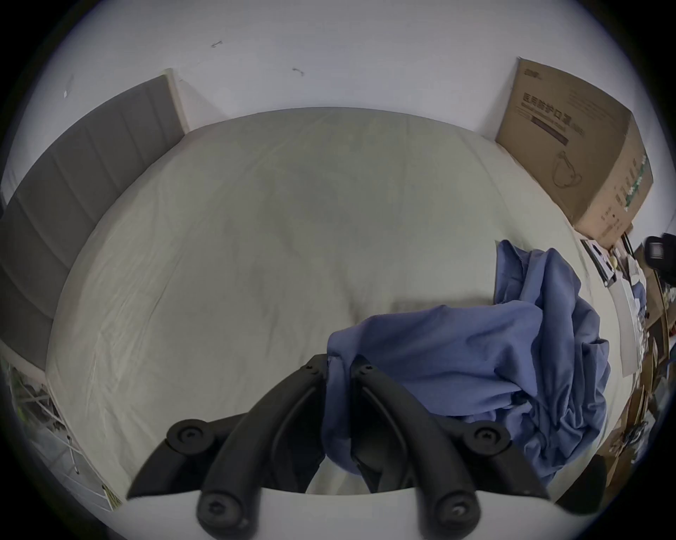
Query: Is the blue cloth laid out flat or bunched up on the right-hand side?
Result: It is bunched up in loose, crumpled folds on the right.
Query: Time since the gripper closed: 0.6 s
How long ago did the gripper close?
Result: 0.6 seconds ago
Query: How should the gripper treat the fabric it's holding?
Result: Hold it gently but firmly and lift it slowly so it doesn't snag or slip.
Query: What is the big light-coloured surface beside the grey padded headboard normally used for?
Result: It looks like a bed, which is normally used for sleeping or resting.
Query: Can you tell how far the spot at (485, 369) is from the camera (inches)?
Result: 5.1 inches
